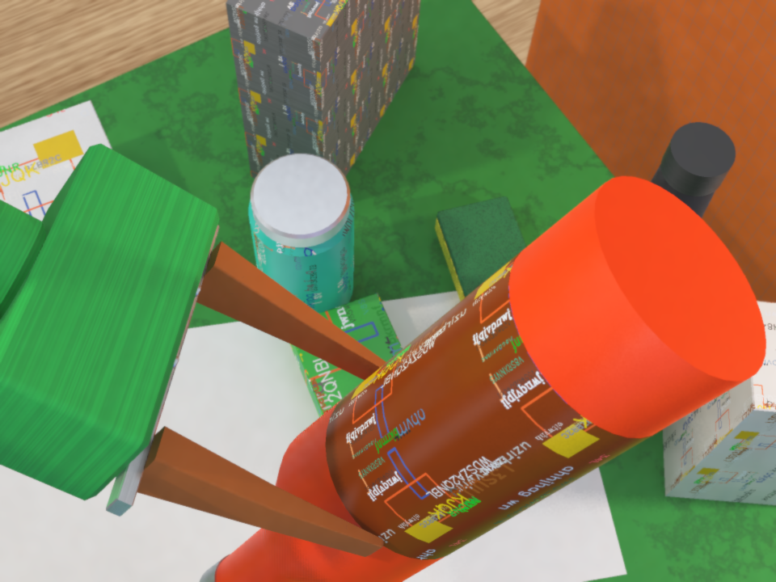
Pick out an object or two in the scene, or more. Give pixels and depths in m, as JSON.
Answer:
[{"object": "bottle", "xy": [520, 389], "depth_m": 0.340}, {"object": "jar", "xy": [305, 229], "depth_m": 0.654}]

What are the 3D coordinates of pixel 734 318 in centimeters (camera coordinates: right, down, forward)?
(11.1, 0.9, 34.2)

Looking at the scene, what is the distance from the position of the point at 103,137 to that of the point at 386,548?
0.458 metres

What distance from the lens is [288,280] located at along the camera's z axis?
701 millimetres

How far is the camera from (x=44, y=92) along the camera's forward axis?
180.0 centimetres

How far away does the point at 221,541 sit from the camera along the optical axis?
70.3 cm

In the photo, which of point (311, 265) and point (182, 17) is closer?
point (311, 265)

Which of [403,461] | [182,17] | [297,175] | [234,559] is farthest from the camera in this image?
[182,17]

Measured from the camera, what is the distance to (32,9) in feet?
6.155

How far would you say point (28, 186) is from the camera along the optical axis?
0.740 metres

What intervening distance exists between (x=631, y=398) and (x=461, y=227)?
1.533ft

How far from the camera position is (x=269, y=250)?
675mm

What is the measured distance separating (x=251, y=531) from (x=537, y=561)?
0.624 ft

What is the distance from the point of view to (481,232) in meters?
0.784

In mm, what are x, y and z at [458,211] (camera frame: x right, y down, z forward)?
(52, -59, 791)

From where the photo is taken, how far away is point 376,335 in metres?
0.741

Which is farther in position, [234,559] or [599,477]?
[599,477]

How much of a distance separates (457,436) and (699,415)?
34.9cm
